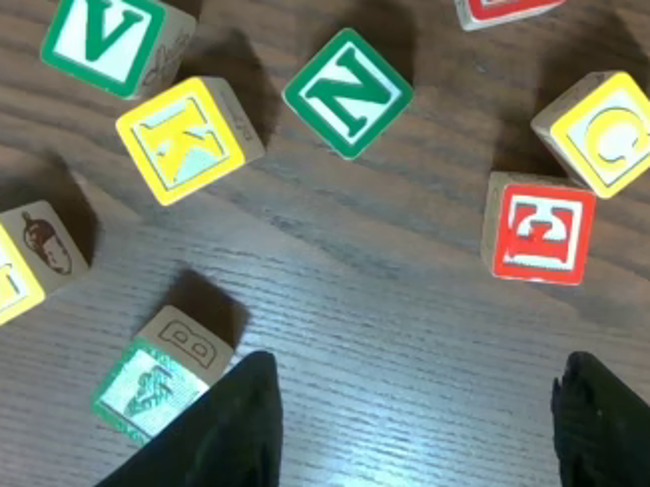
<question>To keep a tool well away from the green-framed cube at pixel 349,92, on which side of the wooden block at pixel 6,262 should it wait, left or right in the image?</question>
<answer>left</answer>
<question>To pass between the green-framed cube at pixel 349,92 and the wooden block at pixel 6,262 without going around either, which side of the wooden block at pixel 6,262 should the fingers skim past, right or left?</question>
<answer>right</answer>
